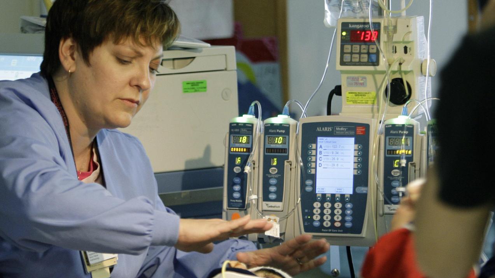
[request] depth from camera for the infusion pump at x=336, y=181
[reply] approximately 174.6 centimeters
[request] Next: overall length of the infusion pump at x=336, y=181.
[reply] approximately 22.5 centimeters
